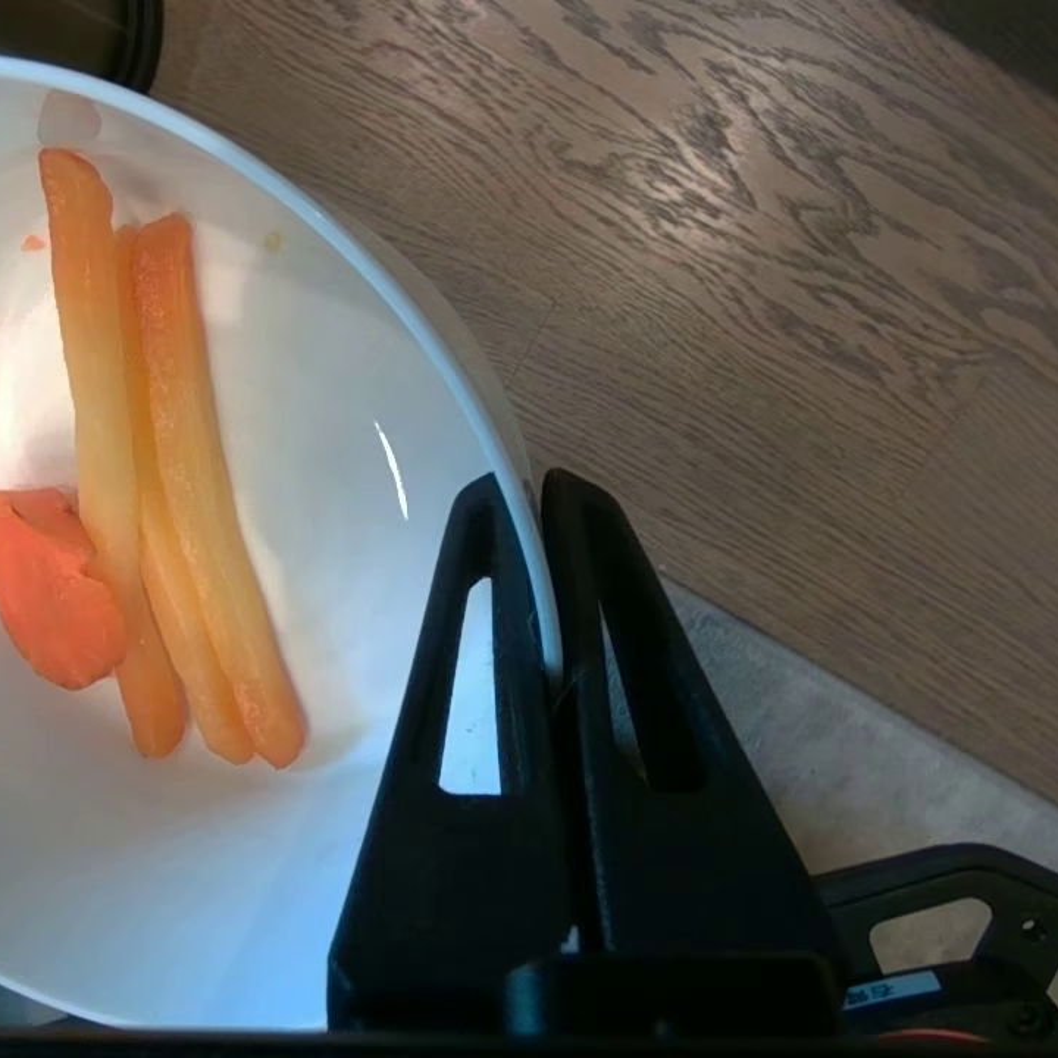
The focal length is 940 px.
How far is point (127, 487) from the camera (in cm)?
13.5
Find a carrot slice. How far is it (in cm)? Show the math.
Position in the image: (197, 487)
Edges: (146, 226), (269, 762)
Size in the image = √((269 - 146)² + (762 - 226)²) = 550 px
Actual size ≈ 8.2 cm
Depth = focal length · actual size / size in the image = 940 · 8.2 / 550 = 14.0 cm
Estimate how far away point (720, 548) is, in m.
0.759
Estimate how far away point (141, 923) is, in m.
0.139
